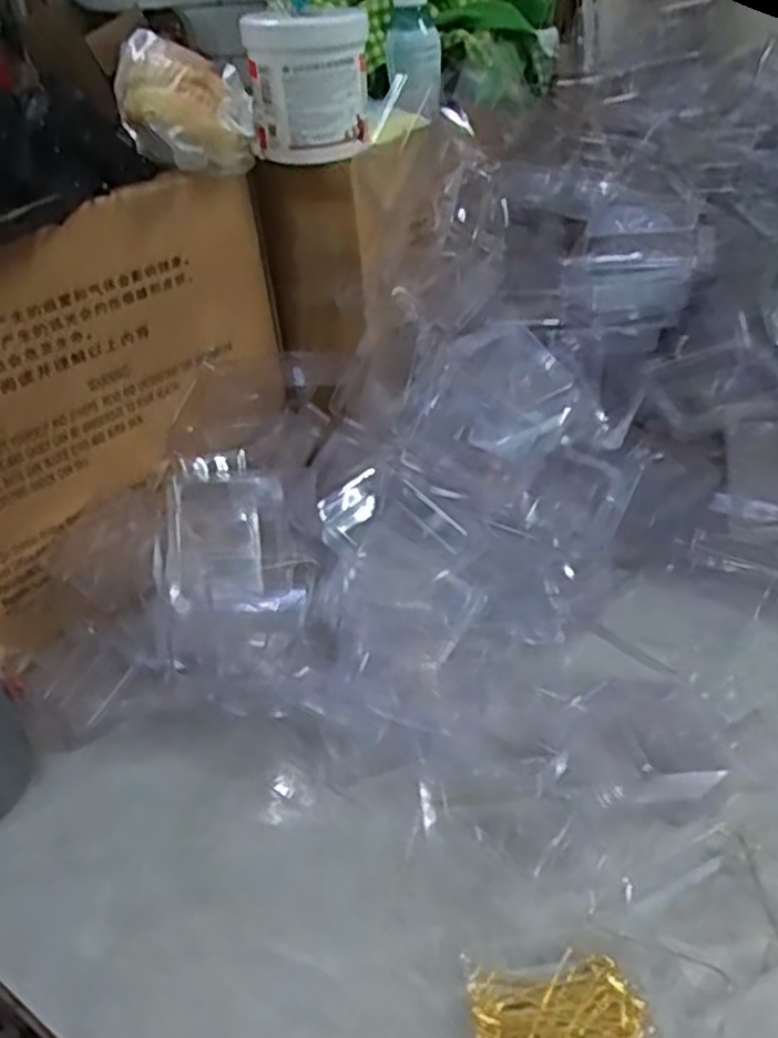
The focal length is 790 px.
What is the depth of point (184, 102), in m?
0.44
